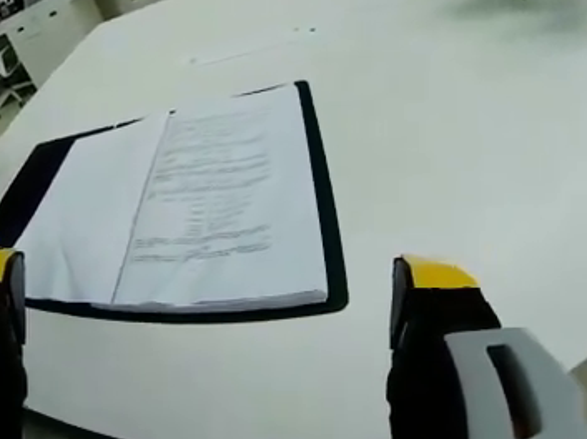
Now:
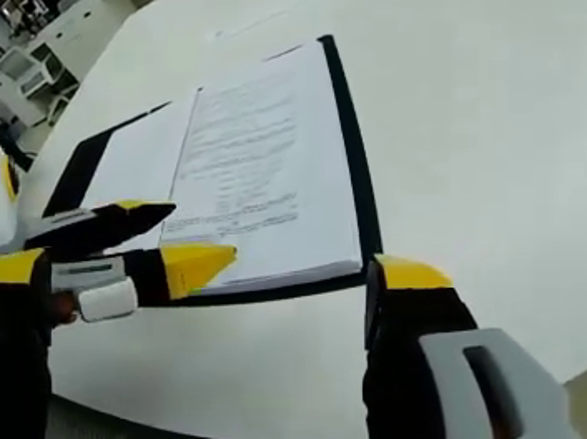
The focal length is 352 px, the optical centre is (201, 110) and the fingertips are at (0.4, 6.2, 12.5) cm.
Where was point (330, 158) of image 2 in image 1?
[300, 197]
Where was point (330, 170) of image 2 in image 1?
[300, 208]
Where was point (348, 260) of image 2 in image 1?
[315, 290]
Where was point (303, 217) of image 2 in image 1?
[274, 248]
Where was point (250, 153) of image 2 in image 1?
[222, 183]
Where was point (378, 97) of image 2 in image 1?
[348, 146]
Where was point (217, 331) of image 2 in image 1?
[187, 349]
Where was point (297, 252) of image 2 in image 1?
[266, 280]
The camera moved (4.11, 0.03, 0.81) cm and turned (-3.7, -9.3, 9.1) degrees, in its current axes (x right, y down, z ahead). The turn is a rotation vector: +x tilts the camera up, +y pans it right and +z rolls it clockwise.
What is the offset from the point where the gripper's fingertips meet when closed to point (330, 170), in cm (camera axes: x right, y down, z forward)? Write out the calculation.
Same point in image 1: (300, 208)
Lens distortion: small
Corrected for the turn = (300, 208) rotated by (3.7, 9.3, -9.1) degrees = (377, 167)
Parallax in x = 377 - 330 = 47 px
Pixels from centre = 377 - 201 = 176 px
Depth = (focal length * move right - pixels from centre * move ahead) / parallax = (352 * 4.11 - 176 * 0.81) / 47 = (1446.72 - 142.56) / 47 = 1304.16 / 47 = 27.7 cm
Right of the camera ~ 10.7 cm
Down from the camera ~ 5.1 cm
From the fingertips = (right, down, depth) - fingertips = (10.7, 5.1, 27.7) - (0.4, 6.2, 12.5) = (10.3, -1.1, 15.2) cm
Between the fingers? no
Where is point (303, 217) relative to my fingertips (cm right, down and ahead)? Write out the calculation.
Same point in image 1: (274, 248)
Lens distortion: small
Corrected for the turn = (274, 248) rotated by (3.7, 9.3, -9.1) degrees = (354, 211)
Parallax in x = 354 - 303 = 51 px
Pixels from centre = 354 - 201 = 153 px
Depth = (focal length * move right - pixels from centre * move ahead) / parallax = (352 * 4.11 - 153 * 0.81) / 51 = (1446.72 - 123.93) / 51 = 1322.79 / 51 = 25.9 cm
Right of the camera ~ 8.0 cm
Down from the camera ~ 8.3 cm
From the fingertips = (right, down, depth) - fingertips = (8.0, 8.3, 25.9) - (0.4, 6.2, 12.5) = (7.6, 2.1, 13.4) cm
Between the fingers? no
